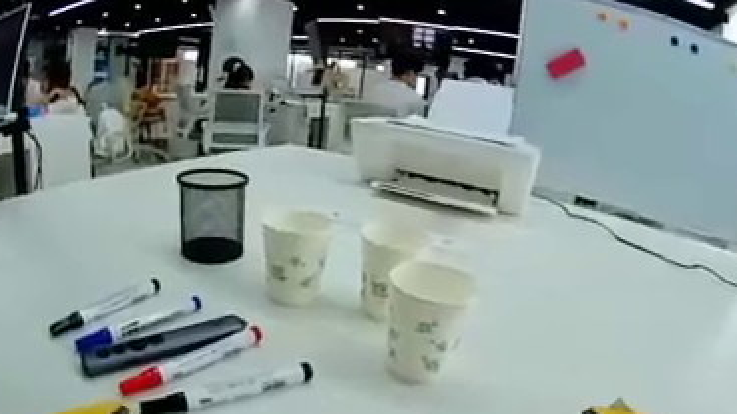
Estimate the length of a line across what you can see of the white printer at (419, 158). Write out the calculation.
Physical size ≈ 41.3 cm
Edge pixels: (352, 145), (532, 182)
Size in the image = √((532 − 352)² + (182 − 145)²) = 184 px
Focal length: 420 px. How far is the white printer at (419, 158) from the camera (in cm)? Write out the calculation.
Distance = focal length × physical size ÷ size in the image = 420 × 41.3 ÷ 184 = 94.3 cm
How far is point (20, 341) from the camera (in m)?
0.275
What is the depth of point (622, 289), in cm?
54.3
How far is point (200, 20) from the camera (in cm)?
468.0
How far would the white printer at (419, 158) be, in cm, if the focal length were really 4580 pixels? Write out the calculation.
Distance = focal length × physical size ÷ size in the image = 4580 × 41.3 ÷ 184 = 1028.0 cm
